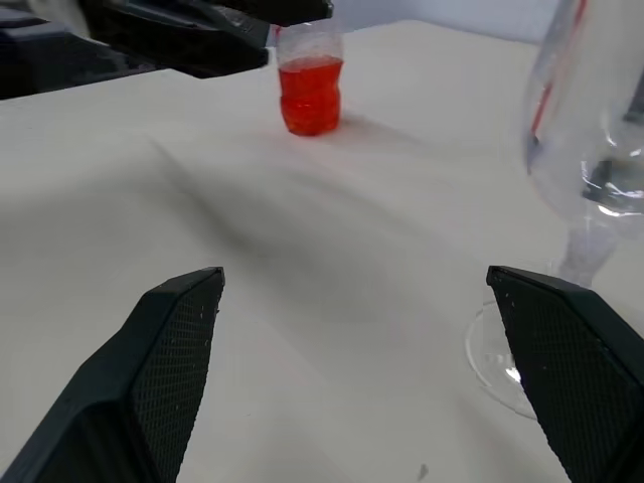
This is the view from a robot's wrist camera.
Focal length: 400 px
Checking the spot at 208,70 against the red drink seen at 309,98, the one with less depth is the spot at 208,70.
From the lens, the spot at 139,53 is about 157mm away.
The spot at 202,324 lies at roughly 86mm from the camera.
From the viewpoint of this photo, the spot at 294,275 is 248mm away.
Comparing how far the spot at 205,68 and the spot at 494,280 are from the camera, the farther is the spot at 205,68.
